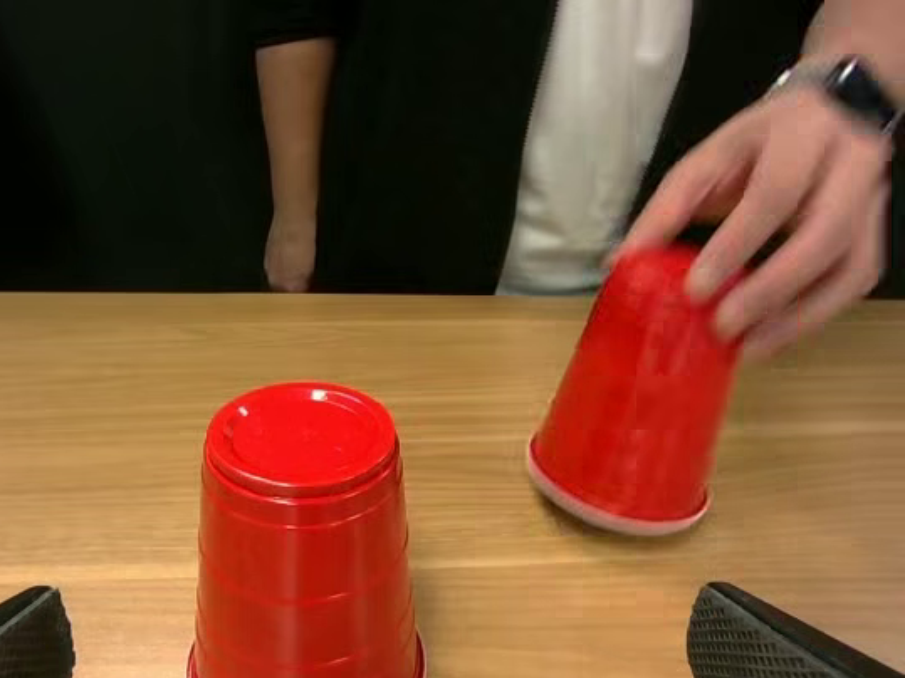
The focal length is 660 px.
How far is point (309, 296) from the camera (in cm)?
60.7
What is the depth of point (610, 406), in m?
0.299
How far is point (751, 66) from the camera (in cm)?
59.6
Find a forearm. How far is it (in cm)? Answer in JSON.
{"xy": [294, 67], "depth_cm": 58.4}
